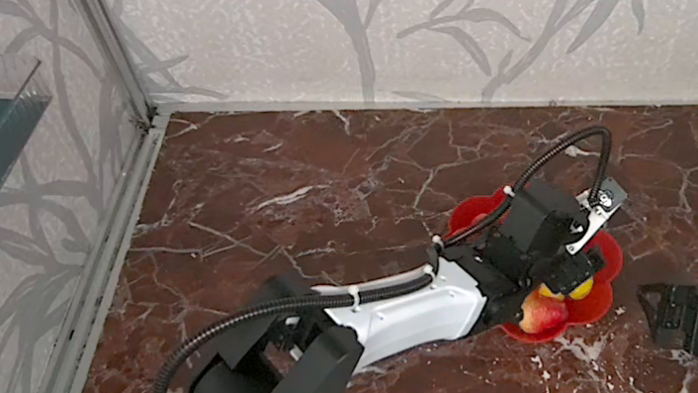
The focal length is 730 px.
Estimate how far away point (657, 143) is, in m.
1.200
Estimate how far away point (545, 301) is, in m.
0.937
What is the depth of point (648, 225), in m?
1.088
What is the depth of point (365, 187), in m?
1.136
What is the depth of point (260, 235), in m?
1.080
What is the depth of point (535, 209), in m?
0.712
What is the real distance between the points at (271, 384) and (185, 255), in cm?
58.9
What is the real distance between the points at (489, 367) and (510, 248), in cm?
28.3
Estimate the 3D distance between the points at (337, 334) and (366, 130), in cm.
71.5
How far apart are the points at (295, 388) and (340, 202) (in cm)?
62.3
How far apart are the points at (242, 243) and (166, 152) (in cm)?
23.3
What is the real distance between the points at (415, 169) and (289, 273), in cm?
26.0
